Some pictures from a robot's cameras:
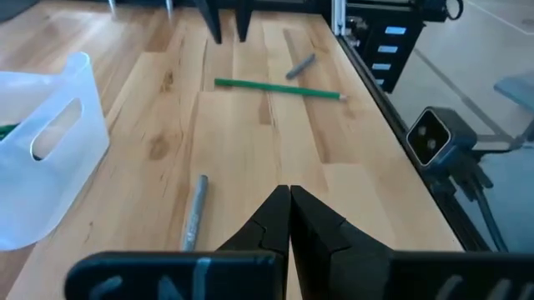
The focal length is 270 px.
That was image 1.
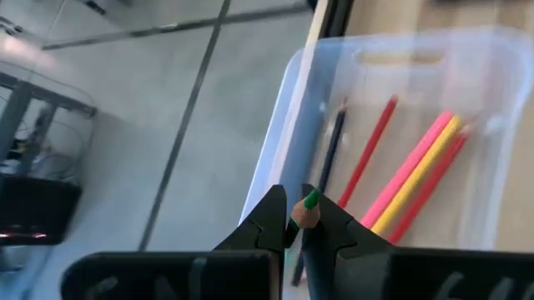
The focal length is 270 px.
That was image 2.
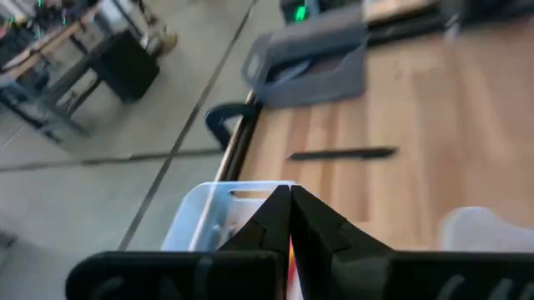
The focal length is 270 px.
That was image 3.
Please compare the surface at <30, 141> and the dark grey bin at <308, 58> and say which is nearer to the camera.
The dark grey bin at <308, 58>
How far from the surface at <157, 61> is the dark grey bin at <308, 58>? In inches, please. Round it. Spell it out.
One hundred forty-five inches
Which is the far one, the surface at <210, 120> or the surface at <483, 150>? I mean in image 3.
The surface at <210, 120>
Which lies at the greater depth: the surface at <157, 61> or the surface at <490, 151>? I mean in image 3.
The surface at <157, 61>
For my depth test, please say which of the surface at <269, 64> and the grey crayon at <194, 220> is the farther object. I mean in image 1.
The surface at <269, 64>
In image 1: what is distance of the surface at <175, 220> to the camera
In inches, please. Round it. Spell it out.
Eight inches
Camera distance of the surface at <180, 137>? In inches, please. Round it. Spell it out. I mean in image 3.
Eighty-eight inches
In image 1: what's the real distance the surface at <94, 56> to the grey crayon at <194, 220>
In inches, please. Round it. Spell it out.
Twelve inches
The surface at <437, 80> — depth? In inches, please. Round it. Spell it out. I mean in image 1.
Eighty-four inches
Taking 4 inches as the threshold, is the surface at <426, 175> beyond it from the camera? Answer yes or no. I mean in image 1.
Yes
